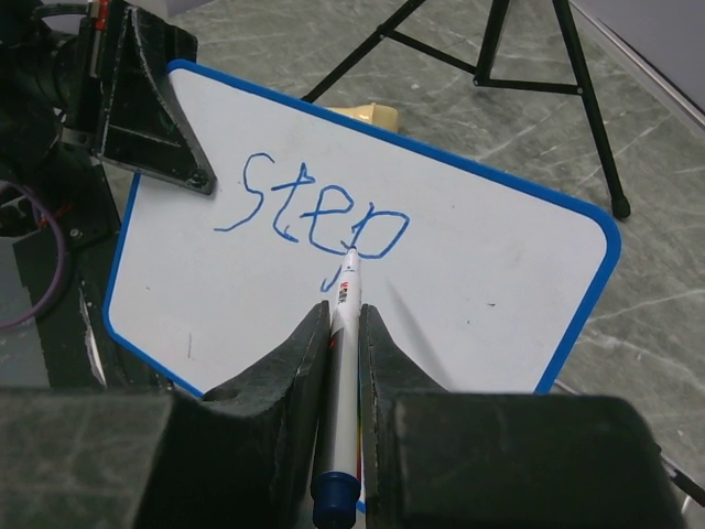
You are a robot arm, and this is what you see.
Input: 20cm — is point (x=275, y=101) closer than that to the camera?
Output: No
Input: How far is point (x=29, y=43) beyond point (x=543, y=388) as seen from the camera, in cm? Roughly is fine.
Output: 8cm
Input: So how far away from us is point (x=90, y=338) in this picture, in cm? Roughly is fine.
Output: 48cm
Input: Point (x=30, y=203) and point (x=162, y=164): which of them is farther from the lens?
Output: Point (x=30, y=203)
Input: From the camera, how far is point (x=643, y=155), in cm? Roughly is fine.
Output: 55cm
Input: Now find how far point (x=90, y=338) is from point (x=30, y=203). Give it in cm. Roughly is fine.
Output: 22cm
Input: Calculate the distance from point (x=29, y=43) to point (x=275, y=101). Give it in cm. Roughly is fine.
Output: 19cm
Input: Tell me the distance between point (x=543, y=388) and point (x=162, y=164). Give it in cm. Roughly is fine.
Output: 26cm
